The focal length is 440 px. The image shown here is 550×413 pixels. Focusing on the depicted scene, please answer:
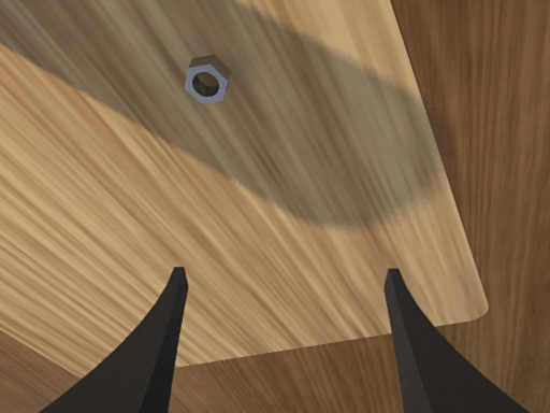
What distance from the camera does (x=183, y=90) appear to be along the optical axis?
0.615ft

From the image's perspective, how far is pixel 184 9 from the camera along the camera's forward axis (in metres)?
0.163

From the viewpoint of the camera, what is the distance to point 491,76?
0.557 feet

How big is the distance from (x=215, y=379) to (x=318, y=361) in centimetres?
10.0

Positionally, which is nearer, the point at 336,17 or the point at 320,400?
the point at 336,17

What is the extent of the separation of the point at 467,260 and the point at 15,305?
318mm

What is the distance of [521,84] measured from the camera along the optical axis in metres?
0.171

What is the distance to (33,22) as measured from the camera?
0.566 feet

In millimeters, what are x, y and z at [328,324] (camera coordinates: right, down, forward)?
(37, 82, 305)

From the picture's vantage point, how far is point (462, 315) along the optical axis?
28.2 centimetres

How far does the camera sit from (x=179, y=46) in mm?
174

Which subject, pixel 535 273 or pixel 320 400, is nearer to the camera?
pixel 535 273

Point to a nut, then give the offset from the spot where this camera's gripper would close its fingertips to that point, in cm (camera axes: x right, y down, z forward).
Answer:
(202, 88), offset (-3.3, -7.0, 4.9)

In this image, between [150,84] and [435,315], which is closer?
[150,84]

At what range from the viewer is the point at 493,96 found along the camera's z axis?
17.5 cm

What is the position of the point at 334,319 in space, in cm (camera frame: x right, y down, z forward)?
(4.1, 7.7, 30.0)

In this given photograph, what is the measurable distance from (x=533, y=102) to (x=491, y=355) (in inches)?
8.17

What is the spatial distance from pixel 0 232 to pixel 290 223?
0.590 feet
